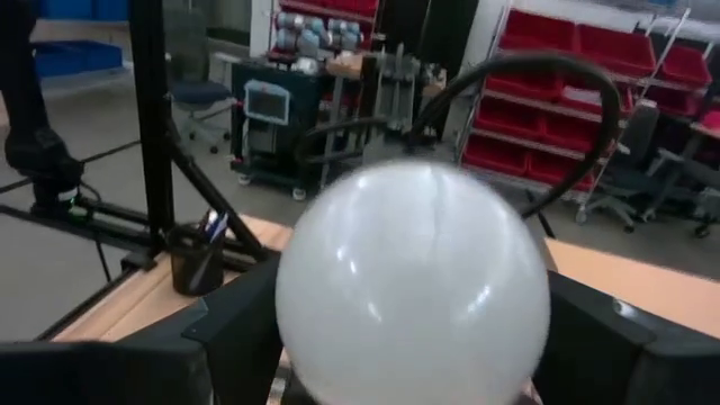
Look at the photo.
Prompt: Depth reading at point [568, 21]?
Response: Approximately 274 cm.

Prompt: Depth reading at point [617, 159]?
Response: Approximately 306 cm.

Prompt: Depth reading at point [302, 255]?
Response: Approximately 7 cm.

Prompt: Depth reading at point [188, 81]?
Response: Approximately 313 cm.

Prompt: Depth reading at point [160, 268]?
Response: Approximately 64 cm.

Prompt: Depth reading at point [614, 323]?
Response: Approximately 6 cm.

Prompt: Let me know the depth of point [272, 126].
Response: Approximately 250 cm.

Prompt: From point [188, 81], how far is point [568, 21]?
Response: Approximately 312 cm.

